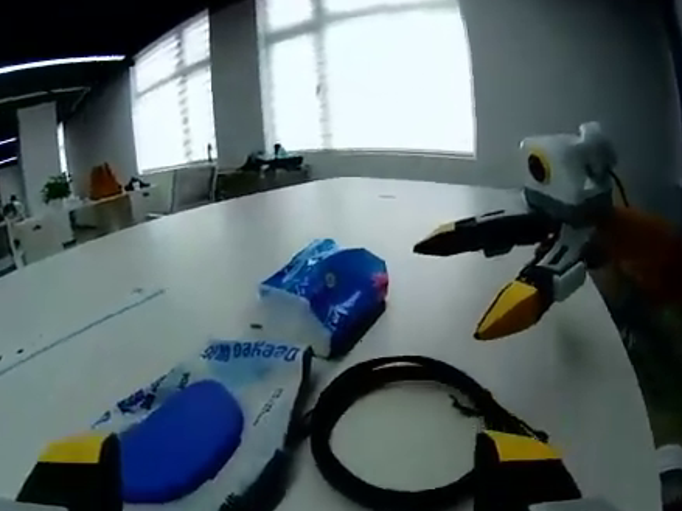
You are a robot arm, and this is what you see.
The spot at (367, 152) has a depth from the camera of 2242 mm.
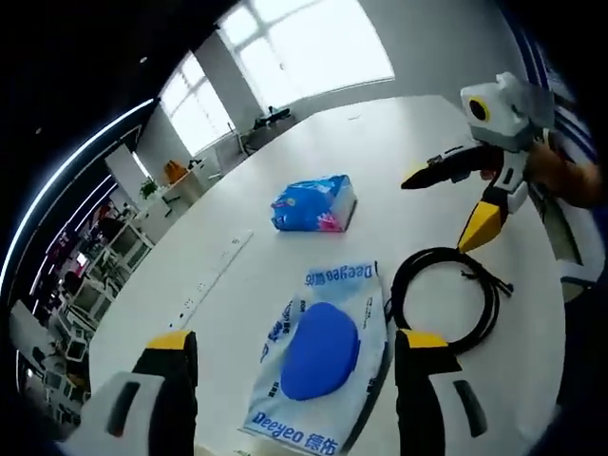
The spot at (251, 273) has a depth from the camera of 336 mm.
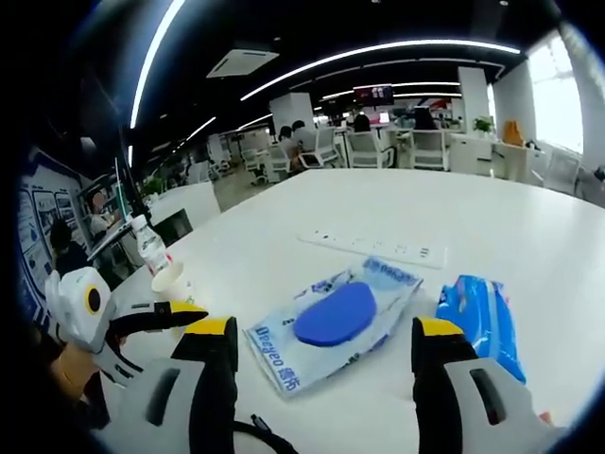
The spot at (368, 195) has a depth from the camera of 594 mm.
